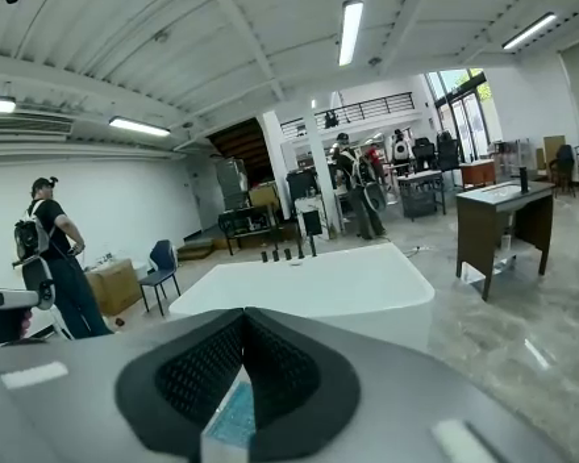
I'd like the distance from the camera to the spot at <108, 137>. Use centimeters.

252.4 centimeters

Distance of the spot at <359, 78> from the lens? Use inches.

123.3 inches

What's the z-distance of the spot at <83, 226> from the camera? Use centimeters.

224.2 centimeters

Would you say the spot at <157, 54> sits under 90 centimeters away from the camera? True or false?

false

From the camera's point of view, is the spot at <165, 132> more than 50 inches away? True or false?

true

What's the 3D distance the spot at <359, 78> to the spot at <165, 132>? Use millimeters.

3698 millimeters

